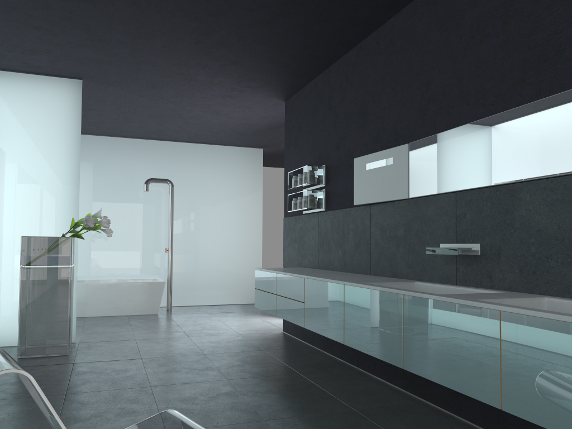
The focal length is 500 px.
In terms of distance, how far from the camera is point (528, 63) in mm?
3479

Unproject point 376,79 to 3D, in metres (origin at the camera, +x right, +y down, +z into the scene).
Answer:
(0.99, -1.61, 5.45)

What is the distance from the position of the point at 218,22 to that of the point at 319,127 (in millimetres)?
2118

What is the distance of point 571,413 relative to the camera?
2.27 meters

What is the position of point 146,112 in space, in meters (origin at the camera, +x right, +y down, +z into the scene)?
(-2.52, -2.04, 8.95)

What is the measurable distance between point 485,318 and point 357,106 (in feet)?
11.9

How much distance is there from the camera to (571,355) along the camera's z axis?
2270 millimetres

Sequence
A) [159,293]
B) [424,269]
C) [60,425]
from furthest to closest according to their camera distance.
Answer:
1. [159,293]
2. [424,269]
3. [60,425]

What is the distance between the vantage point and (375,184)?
5242 millimetres

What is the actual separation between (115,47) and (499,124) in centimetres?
456

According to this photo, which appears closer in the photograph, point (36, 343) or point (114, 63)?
point (36, 343)

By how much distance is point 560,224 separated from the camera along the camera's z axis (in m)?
3.18

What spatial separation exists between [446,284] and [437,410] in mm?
1091

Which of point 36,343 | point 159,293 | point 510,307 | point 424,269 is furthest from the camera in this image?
point 159,293

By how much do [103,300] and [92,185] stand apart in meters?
2.65

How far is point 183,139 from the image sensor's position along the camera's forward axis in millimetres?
11247

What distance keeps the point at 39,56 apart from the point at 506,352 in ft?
20.7

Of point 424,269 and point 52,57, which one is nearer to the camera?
point 424,269

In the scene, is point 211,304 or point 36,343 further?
point 211,304

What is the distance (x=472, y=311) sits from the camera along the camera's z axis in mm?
2887

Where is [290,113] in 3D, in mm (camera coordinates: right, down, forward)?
(76, -1804, 7962)

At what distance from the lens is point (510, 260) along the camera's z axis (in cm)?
356

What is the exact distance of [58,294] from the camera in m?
6.22
